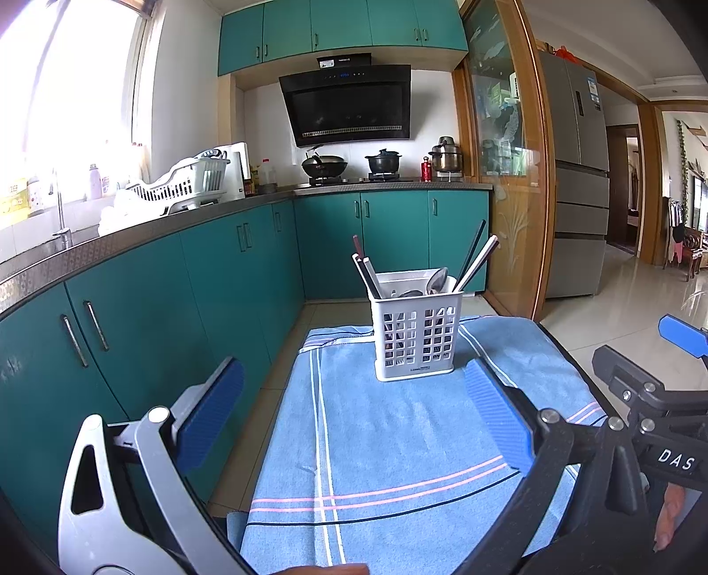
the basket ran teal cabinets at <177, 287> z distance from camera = 0.6 meters
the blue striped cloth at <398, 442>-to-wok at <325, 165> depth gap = 1.4 meters
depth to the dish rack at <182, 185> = 0.8 meters
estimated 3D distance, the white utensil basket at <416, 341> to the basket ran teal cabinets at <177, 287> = 0.6 meters
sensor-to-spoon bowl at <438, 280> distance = 0.5 meters
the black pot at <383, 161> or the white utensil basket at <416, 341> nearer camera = The white utensil basket
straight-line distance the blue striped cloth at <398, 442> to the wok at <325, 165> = 1.7 meters
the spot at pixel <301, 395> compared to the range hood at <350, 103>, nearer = The spot at pixel <301, 395>
